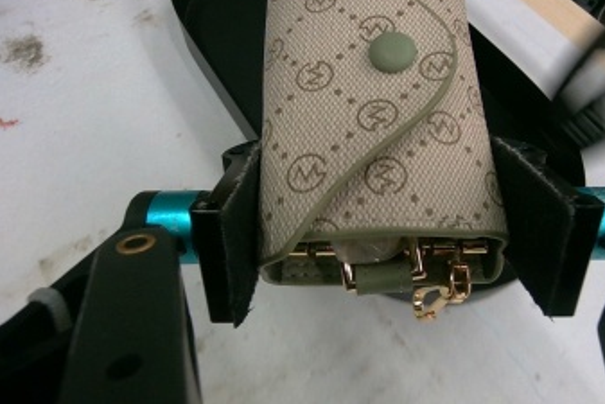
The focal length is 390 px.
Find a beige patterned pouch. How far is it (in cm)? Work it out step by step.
Position in the image: (377, 176)
Opposite edges: (264, 132), (485, 132)
Apparent span = 485 - 264 = 221 px
Actual span ~ 5.4 cm
Distance from the camera = focal length * actual span / apparent span = 390 * 5.4 / 221 = 9.5 cm
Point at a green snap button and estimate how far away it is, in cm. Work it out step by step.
Position in the image: (392, 49)
Opposite edges: (368, 52), (415, 52)
Apparent span = 415 - 368 = 47 px
Actual span ~ 1.1 cm
Distance from the camera = focal length * actual span / apparent span = 390 * 1.1 / 47 = 9.1 cm
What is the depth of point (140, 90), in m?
0.234
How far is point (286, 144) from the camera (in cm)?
9.2
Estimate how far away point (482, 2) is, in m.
0.309
